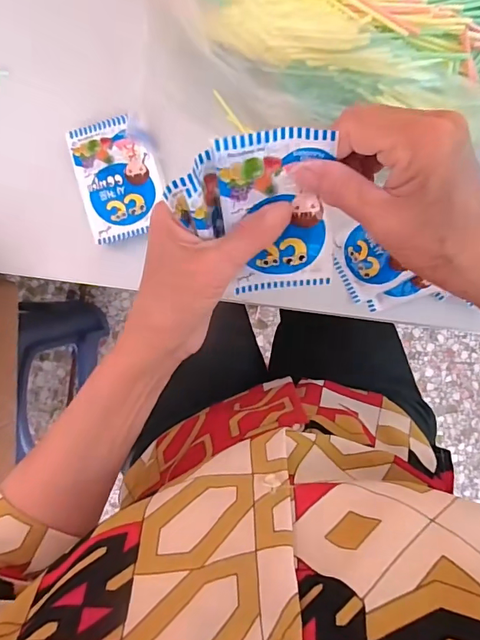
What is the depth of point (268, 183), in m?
0.261
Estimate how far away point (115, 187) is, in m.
0.386
